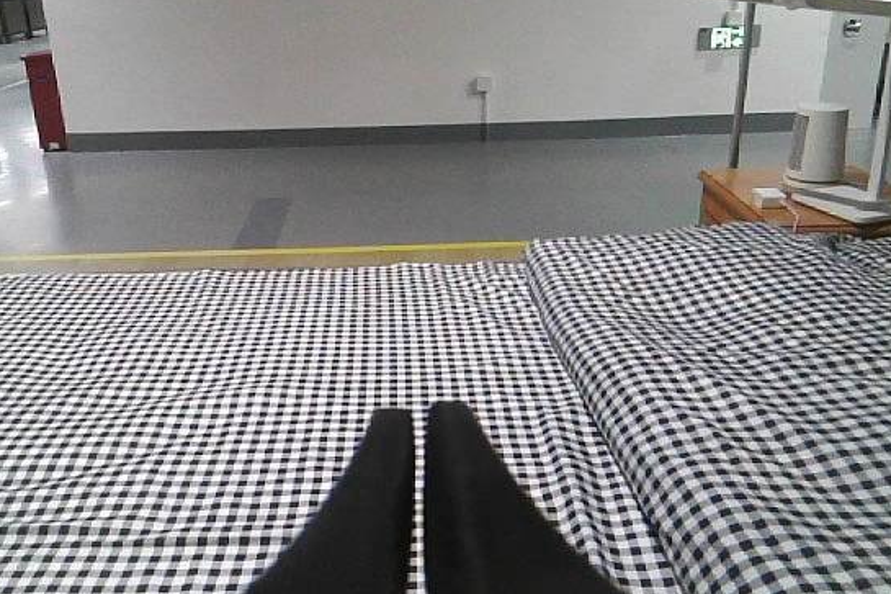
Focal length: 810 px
<question>Distance of the white cylinder located at (821,121) from the lens? I need it in metres. Digits only.</question>
<answer>1.8</answer>
<question>What is the length of the white cylinder located at (821,121) at its widest or tallest, whichever is longer? I need it in metres. Digits only.</question>
<answer>0.2</answer>
